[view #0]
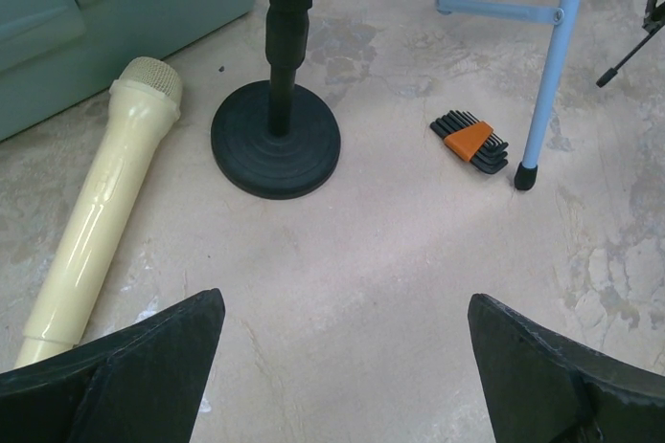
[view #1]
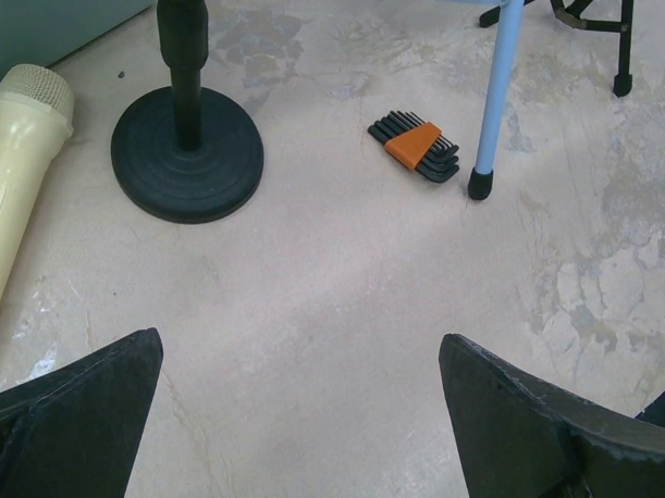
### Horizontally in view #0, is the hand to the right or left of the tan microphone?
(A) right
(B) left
A

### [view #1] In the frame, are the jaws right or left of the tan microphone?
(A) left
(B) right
B

